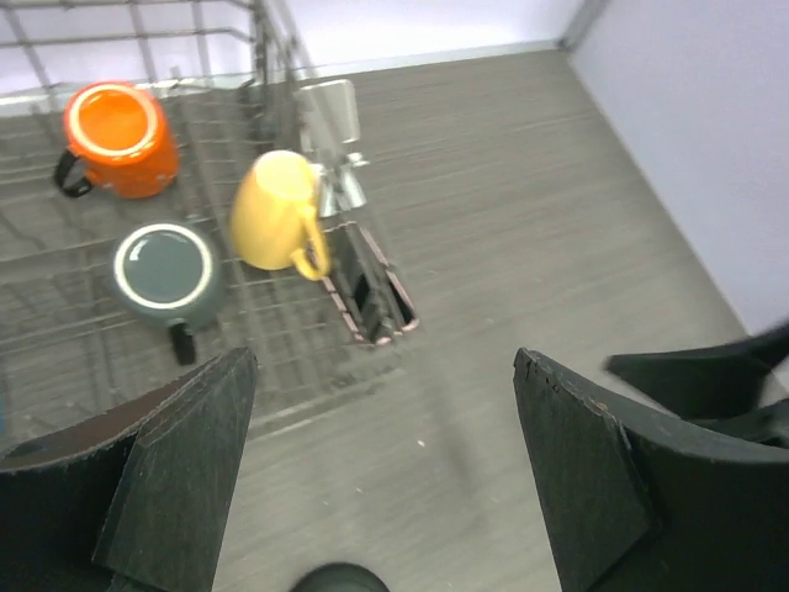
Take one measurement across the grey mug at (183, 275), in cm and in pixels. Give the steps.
Physical size ≈ 7.6 cm
Edges: (141, 316), (212, 249)
Apparent size = sqrt((212 - 141)^2 + (316 - 249)^2) = 98 px
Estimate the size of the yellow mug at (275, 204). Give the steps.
Physical size ≈ 11.6 cm
Edges: (270, 152), (283, 267)
Apparent size = sqrt((283 - 270)^2 + (267 - 152)^2) = 116 px
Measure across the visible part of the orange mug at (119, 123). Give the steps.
Physical size ≈ 10.6 cm
Edges: (116, 192), (121, 81)
Apparent size = sqrt((121 - 116)^2 + (192 - 81)^2) = 111 px
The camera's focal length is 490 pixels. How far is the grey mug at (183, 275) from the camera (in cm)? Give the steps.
Distance = focal length * physical size / apparent size = 490 * 7.6 / 98 = 38.0 cm
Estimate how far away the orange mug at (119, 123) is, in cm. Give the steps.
Distance = focal length * physical size / apparent size = 490 * 10.6 / 111 = 46.8 cm
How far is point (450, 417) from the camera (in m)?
0.532
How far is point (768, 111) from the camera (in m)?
0.626
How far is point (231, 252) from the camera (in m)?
0.511
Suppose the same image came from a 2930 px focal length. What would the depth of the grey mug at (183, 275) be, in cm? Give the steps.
Distance = focal length * physical size / apparent size = 2930 * 7.6 / 98 = 227.2 cm
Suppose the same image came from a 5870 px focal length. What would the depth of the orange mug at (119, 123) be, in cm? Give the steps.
Distance = focal length * physical size / apparent size = 5870 * 10.6 / 111 = 560.6 cm
